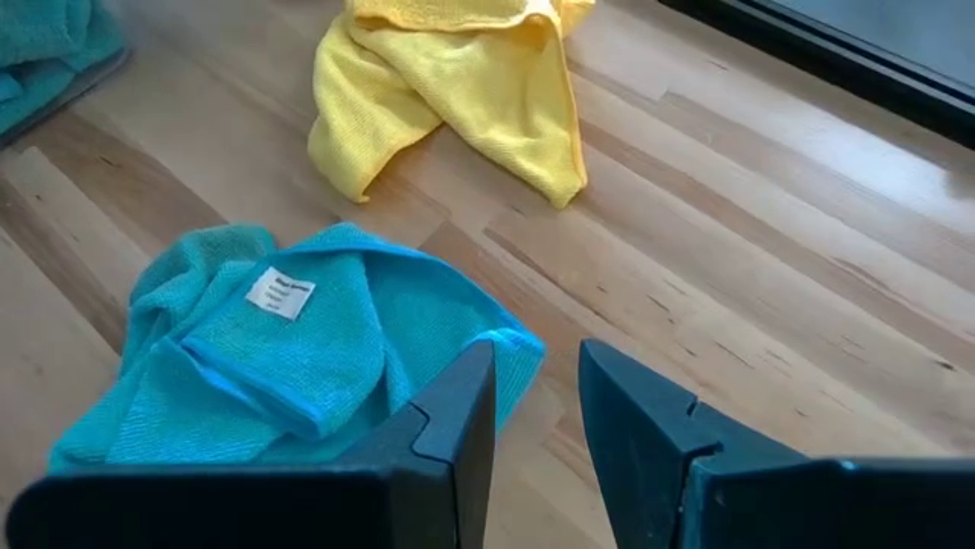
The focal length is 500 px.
How far would the fingers have to move in a straight line to touch the yellow towel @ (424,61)?
A. 26 centimetres
B. 17 centimetres
A

I'm aiming for the white tag: left or right from here?
A. right
B. left
B

how far till the fingertips are even with the white tag
A. 19 centimetres
B. 13 centimetres
B

